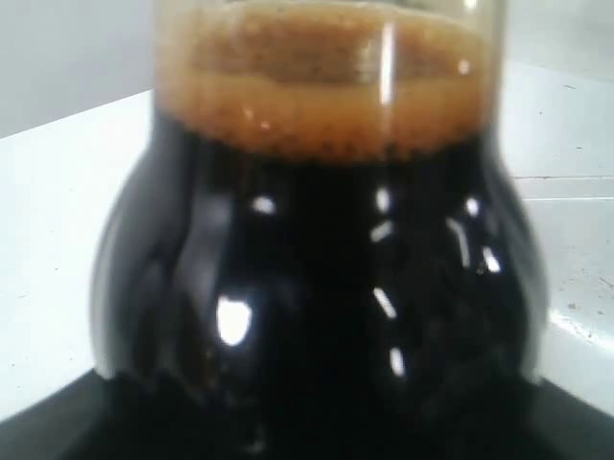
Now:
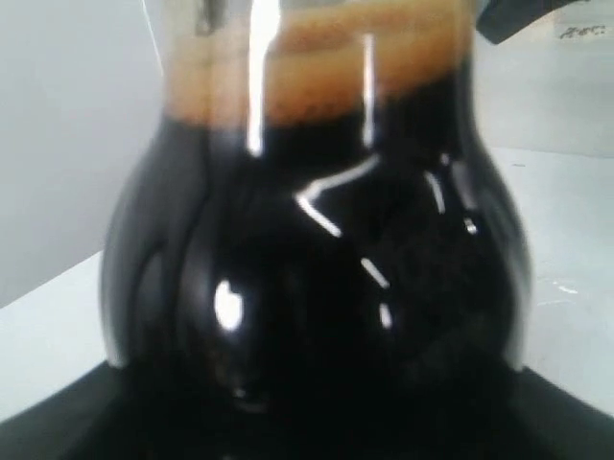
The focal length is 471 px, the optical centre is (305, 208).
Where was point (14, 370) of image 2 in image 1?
[51, 180]
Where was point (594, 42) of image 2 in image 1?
out of view
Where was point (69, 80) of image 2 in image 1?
out of view
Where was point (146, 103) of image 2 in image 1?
out of view
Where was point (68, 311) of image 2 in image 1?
[103, 139]
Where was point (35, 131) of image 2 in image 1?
out of view
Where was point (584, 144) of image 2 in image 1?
out of view
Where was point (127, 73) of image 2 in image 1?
out of view
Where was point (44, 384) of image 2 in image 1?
[86, 196]
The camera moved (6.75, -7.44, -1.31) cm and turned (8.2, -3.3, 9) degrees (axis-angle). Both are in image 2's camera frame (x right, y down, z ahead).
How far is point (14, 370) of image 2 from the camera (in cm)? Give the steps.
Same point in image 1: (51, 180)
Lens distortion: small
Corrected for the turn = (51, 180) rotated by (-8.2, 3.3, -9) degrees = (87, 284)
Shift in y = 284 - 370 = -86 px
Pixels from centre = 284 - 208 = 76 px
Depth = (focal length * move down - pixels from centre * move ahead) / shift = (471 * (-7.44) - 76 * (-1.31)) / (-86) = (-3504.24 - (-99.56)) / (-86) = -3404.68 / (-86) = 39.6 cm
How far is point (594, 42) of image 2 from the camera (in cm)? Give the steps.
Same point in image 1: out of view, so can't triangulate
Depth by eye ~ 100.6 cm
